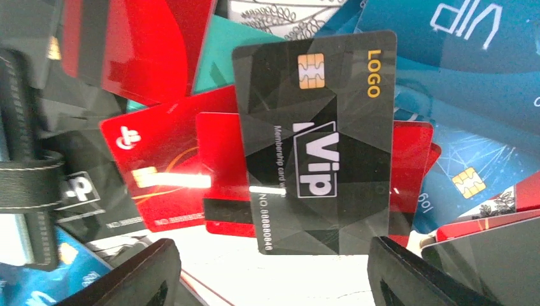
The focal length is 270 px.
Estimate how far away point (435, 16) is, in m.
0.09
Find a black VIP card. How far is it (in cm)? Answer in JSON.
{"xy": [316, 83], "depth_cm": 9.4}
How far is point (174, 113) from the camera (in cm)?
10.7
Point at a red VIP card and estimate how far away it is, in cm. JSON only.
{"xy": [151, 135], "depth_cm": 11.1}
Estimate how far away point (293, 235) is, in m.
0.12
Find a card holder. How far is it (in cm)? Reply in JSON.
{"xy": [30, 171], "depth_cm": 10.4}
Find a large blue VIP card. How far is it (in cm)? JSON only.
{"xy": [30, 287], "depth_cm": 14.7}
